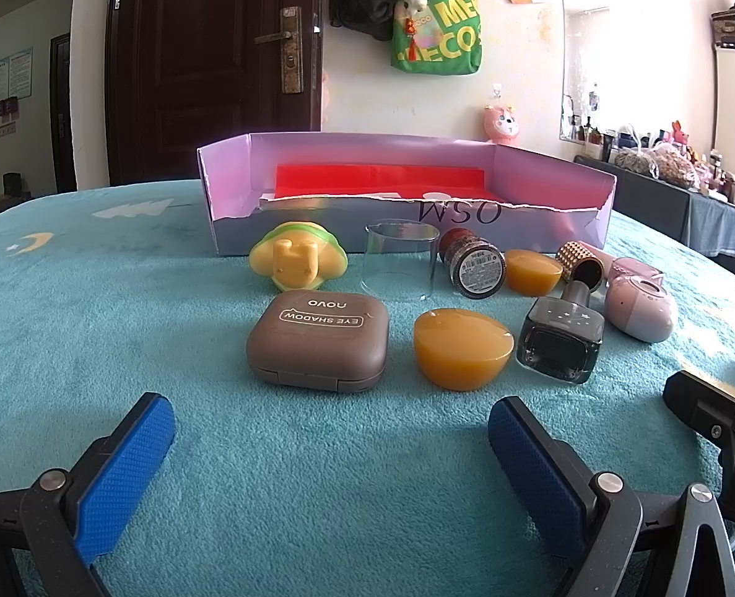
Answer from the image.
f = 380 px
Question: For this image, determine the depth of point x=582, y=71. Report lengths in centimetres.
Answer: Approx. 125.1 centimetres

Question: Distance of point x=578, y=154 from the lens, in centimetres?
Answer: Approx. 141.1 centimetres

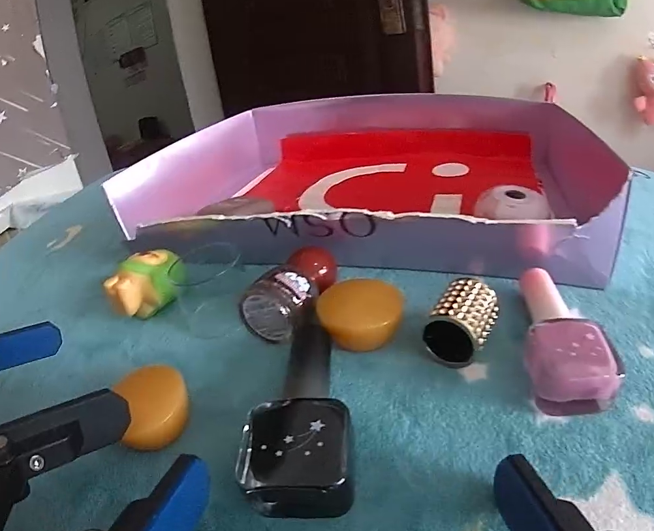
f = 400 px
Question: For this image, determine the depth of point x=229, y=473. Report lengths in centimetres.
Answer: Approx. 11.9 centimetres

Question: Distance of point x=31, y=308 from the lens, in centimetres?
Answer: Approx. 26.5 centimetres

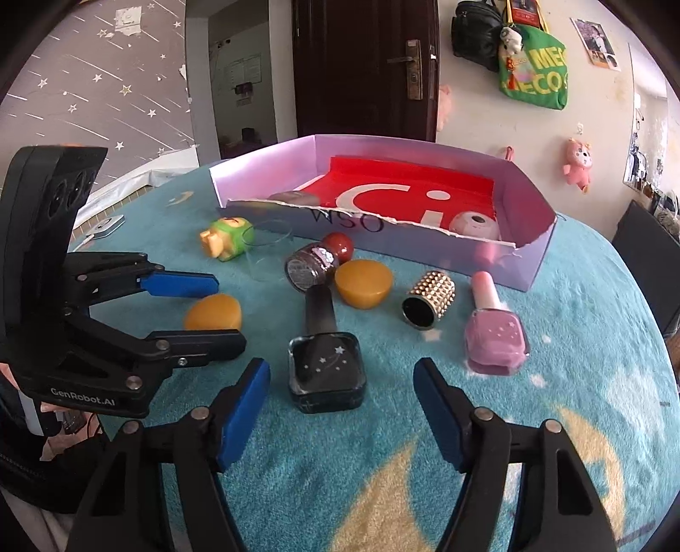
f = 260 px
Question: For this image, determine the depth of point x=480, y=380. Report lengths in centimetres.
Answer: Approx. 11.8 centimetres

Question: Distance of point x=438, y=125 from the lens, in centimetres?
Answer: Approx. 93.6 centimetres

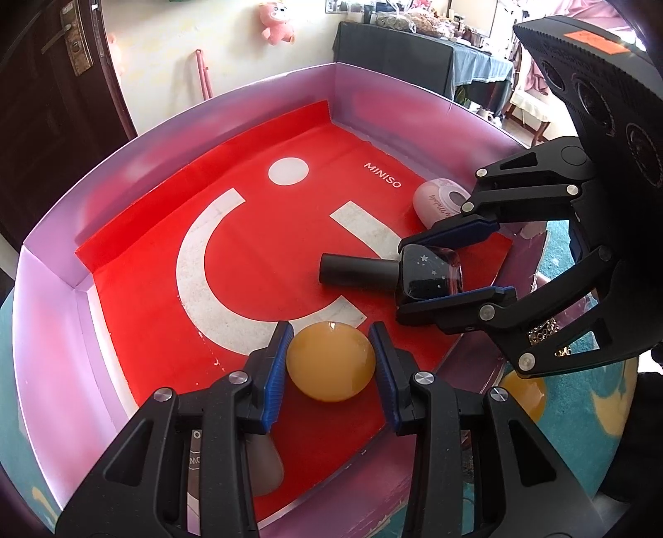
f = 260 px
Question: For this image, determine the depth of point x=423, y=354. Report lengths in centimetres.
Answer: Approx. 11.9 centimetres

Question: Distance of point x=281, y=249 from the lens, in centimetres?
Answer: Approx. 15.2 centimetres

